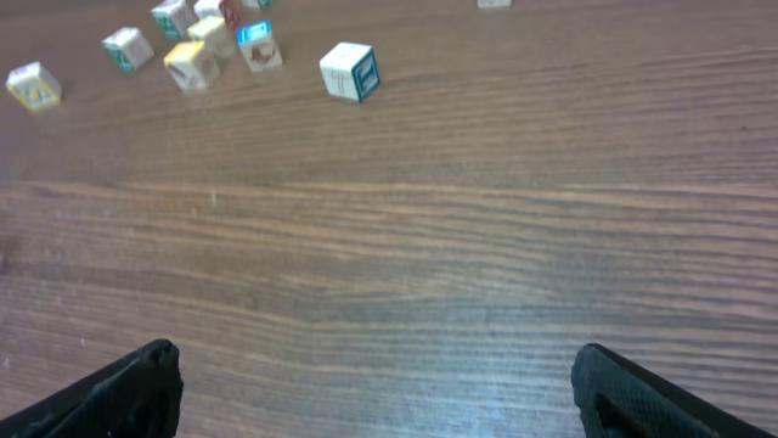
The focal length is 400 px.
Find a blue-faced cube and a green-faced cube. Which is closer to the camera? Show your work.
Blue-faced cube: pixel (349, 66), depth ≈ 28.3 cm
Green-faced cube: pixel (128, 48), depth ≈ 40.5 cm
Depths: 28.3 < 40.5
Answer: blue-faced cube
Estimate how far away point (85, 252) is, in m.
0.254
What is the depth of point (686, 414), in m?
0.063
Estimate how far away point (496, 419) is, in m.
0.150
